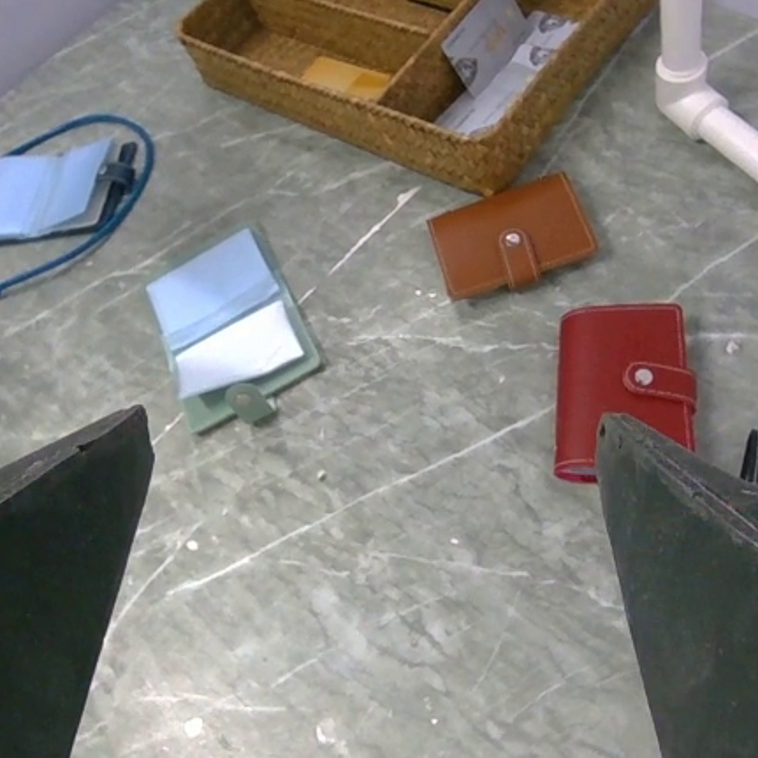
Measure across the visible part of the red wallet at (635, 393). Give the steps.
Physical span ≈ 7.7 cm
Opposite edges: (558, 393), (695, 393)
Apparent span = 695 - 558 = 137 px
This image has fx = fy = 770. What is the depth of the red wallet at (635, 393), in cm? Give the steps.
Depth = focal length × physical span / apparent span = 770 × 7.7 / 137 = 43.3 cm
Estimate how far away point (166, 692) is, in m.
0.448
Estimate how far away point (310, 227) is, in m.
0.606
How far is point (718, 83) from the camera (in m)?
0.569
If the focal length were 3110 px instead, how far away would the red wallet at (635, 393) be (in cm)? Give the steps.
Depth = focal length × physical span / apparent span = 3110 × 7.7 / 137 = 174.8 cm
